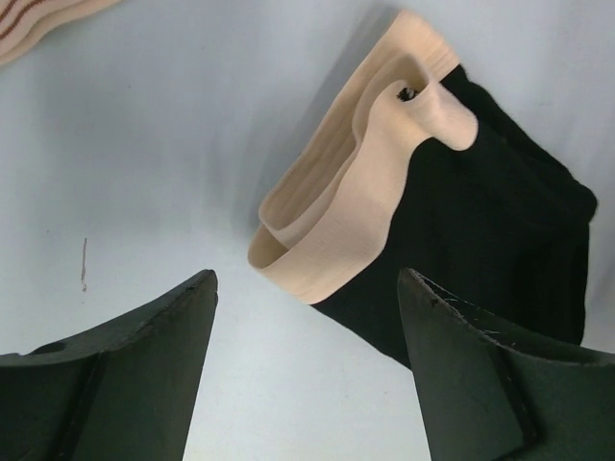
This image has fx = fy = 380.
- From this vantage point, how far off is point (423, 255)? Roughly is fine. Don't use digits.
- two hundred three millimetres
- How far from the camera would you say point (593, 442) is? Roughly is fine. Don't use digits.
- fifty-two millimetres
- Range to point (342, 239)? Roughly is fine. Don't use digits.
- one hundred sixty-five millimetres
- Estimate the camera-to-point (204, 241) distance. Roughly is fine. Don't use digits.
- one hundred seventy-six millimetres
